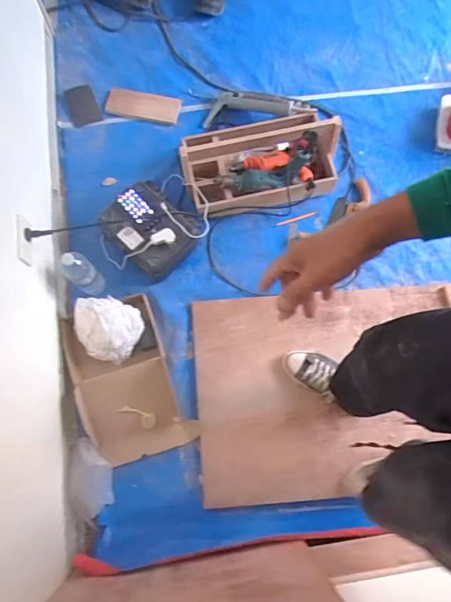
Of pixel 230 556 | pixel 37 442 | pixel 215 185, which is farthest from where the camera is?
pixel 215 185

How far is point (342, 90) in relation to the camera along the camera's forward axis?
1.568 metres

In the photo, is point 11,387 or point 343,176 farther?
point 343,176

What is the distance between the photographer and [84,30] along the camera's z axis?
1530 millimetres

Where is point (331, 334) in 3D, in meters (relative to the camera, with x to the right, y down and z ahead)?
(0.324, 0.102, 1.302)

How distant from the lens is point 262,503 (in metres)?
1.180

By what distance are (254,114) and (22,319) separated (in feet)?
3.257

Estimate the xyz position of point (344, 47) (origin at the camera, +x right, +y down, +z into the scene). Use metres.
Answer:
(0.442, -0.941, 1.573)

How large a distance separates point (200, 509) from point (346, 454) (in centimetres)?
44.1

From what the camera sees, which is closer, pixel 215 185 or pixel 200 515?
pixel 200 515

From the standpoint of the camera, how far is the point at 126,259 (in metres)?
1.249

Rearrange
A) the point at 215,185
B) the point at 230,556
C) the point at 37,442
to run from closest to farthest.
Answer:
the point at 230,556 → the point at 37,442 → the point at 215,185

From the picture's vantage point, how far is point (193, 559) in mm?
1019

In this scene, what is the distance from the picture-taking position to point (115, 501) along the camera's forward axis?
115.2 centimetres

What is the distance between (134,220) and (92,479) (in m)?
0.737

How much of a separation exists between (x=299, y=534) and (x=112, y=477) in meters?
0.524

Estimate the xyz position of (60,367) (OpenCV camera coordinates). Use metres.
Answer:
(-0.466, 0.188, 1.201)

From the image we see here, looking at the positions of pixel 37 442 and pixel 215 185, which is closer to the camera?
pixel 37 442

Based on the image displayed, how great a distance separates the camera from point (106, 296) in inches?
50.44

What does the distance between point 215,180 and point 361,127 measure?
61.8 cm

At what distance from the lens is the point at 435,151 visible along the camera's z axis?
4.692 ft

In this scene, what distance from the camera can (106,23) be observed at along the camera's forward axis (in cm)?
153.6

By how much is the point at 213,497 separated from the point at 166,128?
1.211 metres
